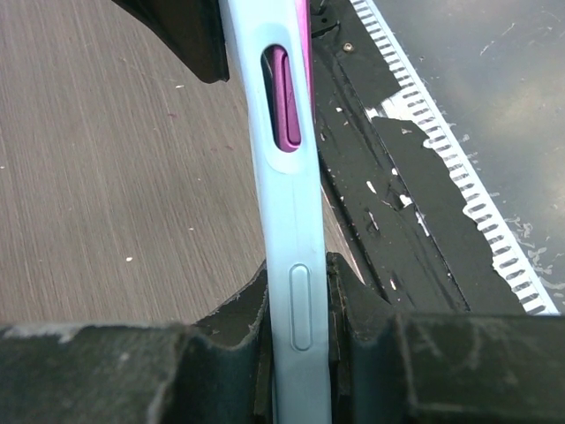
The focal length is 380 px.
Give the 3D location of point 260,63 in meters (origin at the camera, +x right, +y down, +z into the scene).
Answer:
(-0.004, -0.028, 0.072)

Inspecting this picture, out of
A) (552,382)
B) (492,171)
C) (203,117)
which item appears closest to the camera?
(552,382)

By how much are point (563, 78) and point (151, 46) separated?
0.44m

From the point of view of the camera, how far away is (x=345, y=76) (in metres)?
0.39

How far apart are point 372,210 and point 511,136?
155mm

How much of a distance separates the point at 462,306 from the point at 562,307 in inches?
3.29

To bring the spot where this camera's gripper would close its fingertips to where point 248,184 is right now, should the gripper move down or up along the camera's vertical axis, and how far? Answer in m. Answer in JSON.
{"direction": "up", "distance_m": 0.045}

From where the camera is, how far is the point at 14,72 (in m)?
0.45

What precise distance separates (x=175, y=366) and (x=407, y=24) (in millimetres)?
453

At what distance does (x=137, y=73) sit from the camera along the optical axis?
42.6cm

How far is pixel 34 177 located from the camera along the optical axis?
0.40 m

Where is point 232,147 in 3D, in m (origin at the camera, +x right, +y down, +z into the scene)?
(-0.048, -0.065, 0.385)

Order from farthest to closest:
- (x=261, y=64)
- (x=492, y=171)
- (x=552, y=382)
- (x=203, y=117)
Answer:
(x=203, y=117)
(x=492, y=171)
(x=261, y=64)
(x=552, y=382)

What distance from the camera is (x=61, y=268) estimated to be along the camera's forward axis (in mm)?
368

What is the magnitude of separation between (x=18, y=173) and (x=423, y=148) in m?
0.40

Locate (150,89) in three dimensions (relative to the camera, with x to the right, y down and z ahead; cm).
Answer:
(-13.9, -13.0, 41.8)

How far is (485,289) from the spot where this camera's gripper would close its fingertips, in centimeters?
23.4

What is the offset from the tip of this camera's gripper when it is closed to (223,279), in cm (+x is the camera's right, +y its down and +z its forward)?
(-6.1, 4.1, 19.7)

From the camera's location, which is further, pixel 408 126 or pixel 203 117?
pixel 203 117

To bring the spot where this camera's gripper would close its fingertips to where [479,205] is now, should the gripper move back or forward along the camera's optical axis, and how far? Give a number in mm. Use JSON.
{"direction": "forward", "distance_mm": 184}

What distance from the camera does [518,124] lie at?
35.1 cm

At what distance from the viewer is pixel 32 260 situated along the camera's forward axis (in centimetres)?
37.4

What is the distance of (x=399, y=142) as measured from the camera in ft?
1.18

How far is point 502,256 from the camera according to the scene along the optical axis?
1.039 ft

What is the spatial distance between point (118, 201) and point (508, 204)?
1.201 feet

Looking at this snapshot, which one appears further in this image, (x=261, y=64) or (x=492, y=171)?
(x=492, y=171)
